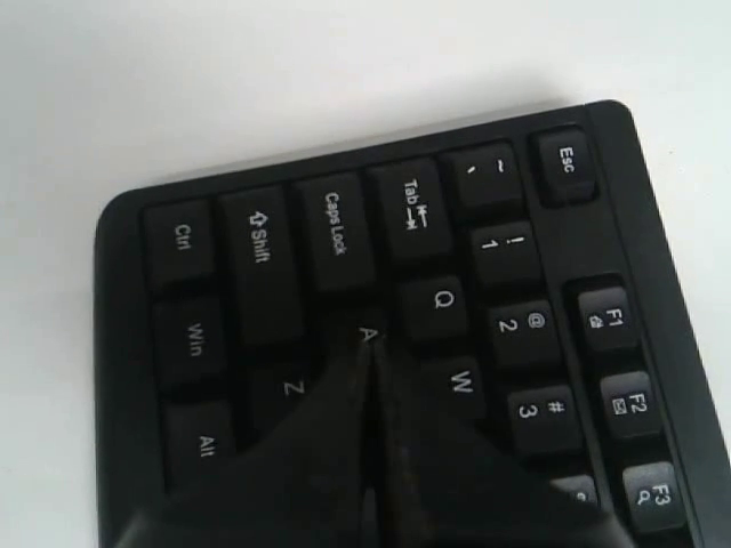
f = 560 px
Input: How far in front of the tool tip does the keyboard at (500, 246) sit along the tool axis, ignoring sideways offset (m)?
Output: 0.021 m
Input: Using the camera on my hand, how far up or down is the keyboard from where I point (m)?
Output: 0.029 m up
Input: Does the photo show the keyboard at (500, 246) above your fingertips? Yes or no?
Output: yes
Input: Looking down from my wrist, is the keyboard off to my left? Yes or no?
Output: no
